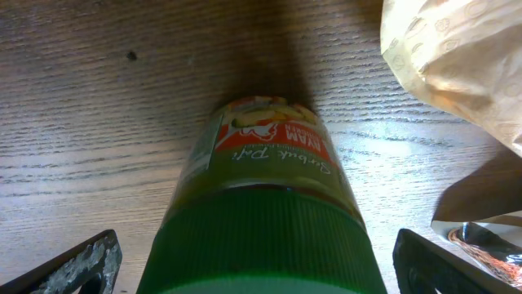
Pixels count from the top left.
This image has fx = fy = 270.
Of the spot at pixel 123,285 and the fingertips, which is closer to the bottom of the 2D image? The spot at pixel 123,285 is closer to the bottom edge than the fingertips.
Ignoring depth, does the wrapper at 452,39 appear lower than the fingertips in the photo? No.
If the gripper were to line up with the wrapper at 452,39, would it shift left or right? For the wrapper at 452,39, it's right.
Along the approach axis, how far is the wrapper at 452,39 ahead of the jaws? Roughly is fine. 2 centimeters more.
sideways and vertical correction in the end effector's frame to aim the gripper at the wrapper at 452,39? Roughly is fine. Move the gripper 6 centimeters right and 7 centimeters up.
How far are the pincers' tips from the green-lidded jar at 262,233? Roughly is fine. I estimate 4 centimeters.
